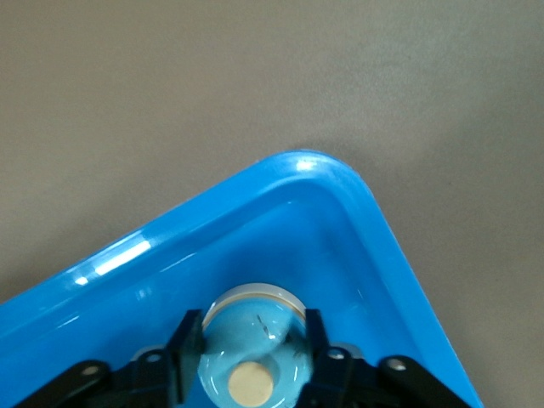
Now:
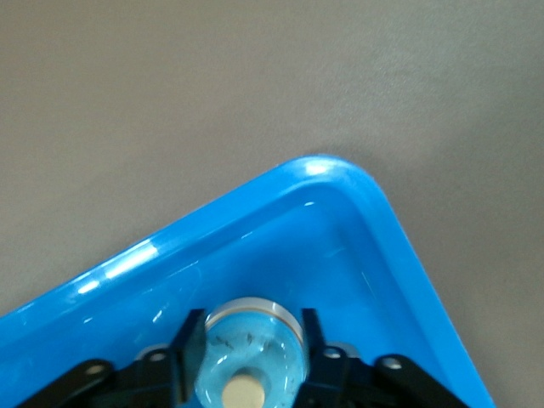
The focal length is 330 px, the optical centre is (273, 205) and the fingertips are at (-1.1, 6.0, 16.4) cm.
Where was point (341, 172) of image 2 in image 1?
[325, 169]
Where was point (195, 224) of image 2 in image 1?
[182, 218]
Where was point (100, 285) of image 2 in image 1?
[89, 280]
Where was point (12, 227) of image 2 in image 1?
out of view
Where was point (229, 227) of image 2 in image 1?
[218, 222]
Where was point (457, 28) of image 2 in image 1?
[448, 16]
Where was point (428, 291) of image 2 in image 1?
[416, 292]
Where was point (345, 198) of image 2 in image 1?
[330, 196]
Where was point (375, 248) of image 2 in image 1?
[361, 248]
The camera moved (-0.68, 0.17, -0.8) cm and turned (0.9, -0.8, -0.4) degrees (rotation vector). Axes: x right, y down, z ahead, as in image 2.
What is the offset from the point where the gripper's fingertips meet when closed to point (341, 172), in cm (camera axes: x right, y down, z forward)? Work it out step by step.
In image 1: (325, 169)
Lens distortion: small
Without the rotation = (325, 169) rotated by (-0.9, 0.8, 0.4) degrees = (330, 175)
Shift in x = 330 − 341 = -11 px
Pixels from centre = 330 − 273 = 57 px
Depth = (focal length × move right − pixels from centre × move ahead) / shift = (330 × (-0.68) − 57 × (-0.8)) / (-11) = (-224.4 − (-45.6)) / (-11) = -178.8 / (-11) = 16.3 cm
Right of the camera = (x − centre x) × depth / focal length = (341 − 273) × 16.3 / 330 = 3.4 cm
Down from the camera = (y − centre y) × depth / focal length = (172 − 205) × 16.3 / 330 = -1.6 cm
Offset = (right, down, depth) − fingertips = (3.4, -1.6, 16.3) − (-1.1, 6.0, 16.4) = (4.5, -7.6, -0.1) cm
Between the fingers? no
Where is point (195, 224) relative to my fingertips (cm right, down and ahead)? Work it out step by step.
In image 1: (182, 218)
Lens distortion: small
Without the rotation = (182, 218) rotated by (-0.9, 0.8, 0.4) degrees = (187, 223)
Shift in x = 187 − 195 = -8 px, too small to triangulate
Estimated depth ≈ 15.9 cm
Right of the camera = (x − centre x) × depth / focal length = (195 − 273) × 15.9 / 330 = -3.8 cm
Down from the camera = (y − centre y) × depth / focal length = (224 − 205) × 15.9 / 330 = 0.9 cm
Offset = (right, down, depth) − fingertips = (-3.8, 0.9, 15.9) − (-1.1, 6.0, 16.4) = (-2.7, -5.1, -0.5) cm
Between the fingers? no
